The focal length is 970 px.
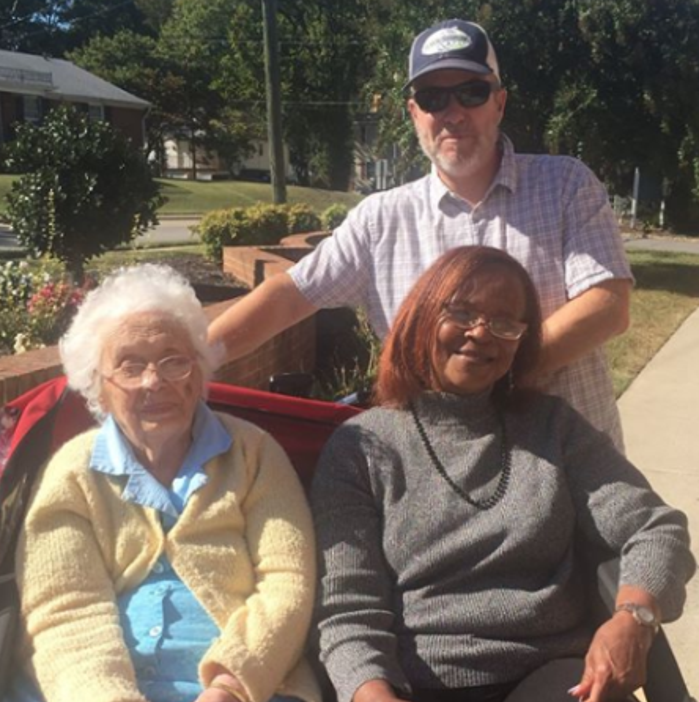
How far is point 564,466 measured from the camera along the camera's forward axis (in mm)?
2184

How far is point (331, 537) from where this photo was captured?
2.14 meters

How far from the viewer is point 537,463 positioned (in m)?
2.16

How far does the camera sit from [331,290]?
2644mm

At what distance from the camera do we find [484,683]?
202cm

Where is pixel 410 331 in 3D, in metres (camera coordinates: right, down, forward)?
(0.14, -0.05, 2.25)

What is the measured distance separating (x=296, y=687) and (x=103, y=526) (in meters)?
0.53

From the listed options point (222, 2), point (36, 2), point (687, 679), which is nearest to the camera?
point (687, 679)

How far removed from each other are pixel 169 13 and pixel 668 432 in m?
70.4

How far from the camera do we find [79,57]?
4990 cm

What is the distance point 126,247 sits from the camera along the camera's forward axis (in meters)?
12.3

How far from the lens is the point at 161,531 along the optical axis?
211 centimetres

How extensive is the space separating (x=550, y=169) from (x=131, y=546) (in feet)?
4.48

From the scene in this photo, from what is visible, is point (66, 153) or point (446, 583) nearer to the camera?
point (446, 583)

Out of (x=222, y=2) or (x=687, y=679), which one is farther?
(x=222, y=2)

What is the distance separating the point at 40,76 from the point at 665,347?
36911mm

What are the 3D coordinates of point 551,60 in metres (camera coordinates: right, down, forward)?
(2.66, -3.83, 12.60)

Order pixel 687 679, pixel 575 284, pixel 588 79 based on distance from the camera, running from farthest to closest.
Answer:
pixel 588 79 > pixel 687 679 > pixel 575 284

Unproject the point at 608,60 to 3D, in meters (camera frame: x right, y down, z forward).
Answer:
(3.38, -3.79, 12.44)

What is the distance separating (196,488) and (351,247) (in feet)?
2.68

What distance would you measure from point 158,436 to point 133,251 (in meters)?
10.5

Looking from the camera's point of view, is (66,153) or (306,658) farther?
(66,153)

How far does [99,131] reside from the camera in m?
8.32
